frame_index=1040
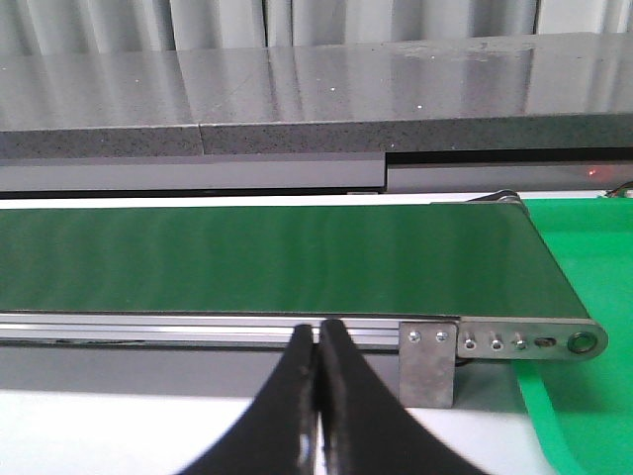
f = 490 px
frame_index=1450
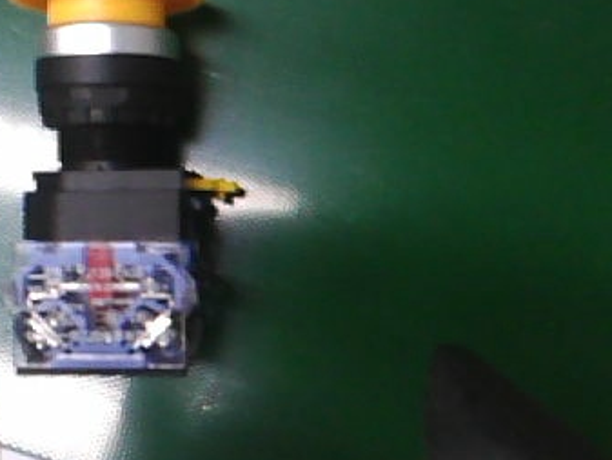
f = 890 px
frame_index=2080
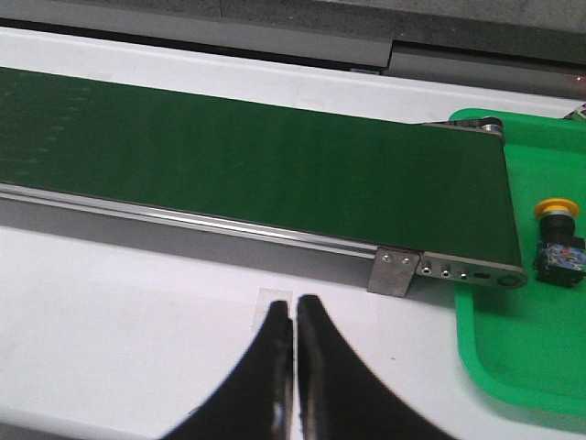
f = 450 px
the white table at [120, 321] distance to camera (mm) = 380
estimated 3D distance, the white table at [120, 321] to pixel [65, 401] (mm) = 69
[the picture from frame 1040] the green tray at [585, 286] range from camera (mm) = 418
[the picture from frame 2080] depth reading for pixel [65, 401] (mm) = 338
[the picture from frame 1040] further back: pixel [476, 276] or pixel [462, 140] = pixel [462, 140]
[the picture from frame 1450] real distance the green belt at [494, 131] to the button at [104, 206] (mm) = 86
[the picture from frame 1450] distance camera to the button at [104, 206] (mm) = 154
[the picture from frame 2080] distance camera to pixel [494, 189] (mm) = 392
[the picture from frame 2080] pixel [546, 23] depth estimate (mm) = 517
